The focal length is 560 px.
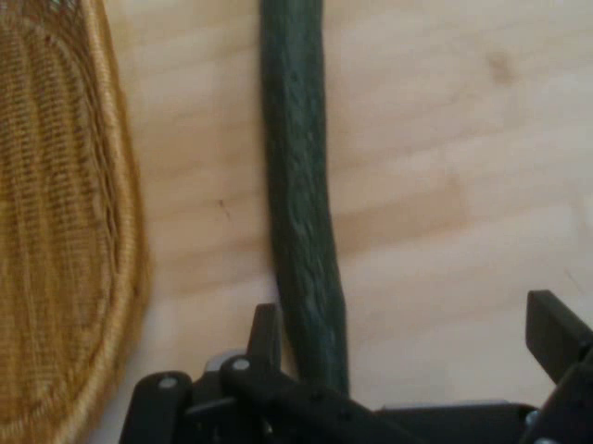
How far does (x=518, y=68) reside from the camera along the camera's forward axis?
0.328m

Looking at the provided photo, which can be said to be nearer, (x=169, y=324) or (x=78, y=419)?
(x=78, y=419)

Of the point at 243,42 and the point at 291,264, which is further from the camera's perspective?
the point at 243,42

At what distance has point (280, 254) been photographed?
30.5cm

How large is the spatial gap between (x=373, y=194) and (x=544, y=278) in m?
0.100

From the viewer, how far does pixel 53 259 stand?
13.11 inches

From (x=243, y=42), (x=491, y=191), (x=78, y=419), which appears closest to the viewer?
(x=78, y=419)

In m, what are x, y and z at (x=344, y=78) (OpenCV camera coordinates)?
(0.029, -0.088, 0.344)

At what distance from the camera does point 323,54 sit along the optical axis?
35.0cm

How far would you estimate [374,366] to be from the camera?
11.77 inches

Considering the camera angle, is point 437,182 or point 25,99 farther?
point 25,99

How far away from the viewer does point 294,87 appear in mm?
313

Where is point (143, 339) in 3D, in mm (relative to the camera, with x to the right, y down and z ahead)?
(-88, 68, 321)

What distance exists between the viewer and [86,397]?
0.277m

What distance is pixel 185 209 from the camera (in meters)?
0.337

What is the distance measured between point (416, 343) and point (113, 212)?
186mm

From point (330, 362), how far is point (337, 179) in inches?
4.18

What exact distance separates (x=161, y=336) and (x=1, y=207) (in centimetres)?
13.0

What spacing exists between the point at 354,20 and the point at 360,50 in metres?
0.021

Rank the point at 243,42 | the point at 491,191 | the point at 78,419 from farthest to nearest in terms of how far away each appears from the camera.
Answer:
1. the point at 243,42
2. the point at 491,191
3. the point at 78,419

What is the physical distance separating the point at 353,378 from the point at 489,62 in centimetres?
19.9

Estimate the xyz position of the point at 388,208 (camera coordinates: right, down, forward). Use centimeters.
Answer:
(5.2, -0.7, 31.9)

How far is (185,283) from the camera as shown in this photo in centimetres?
32.6
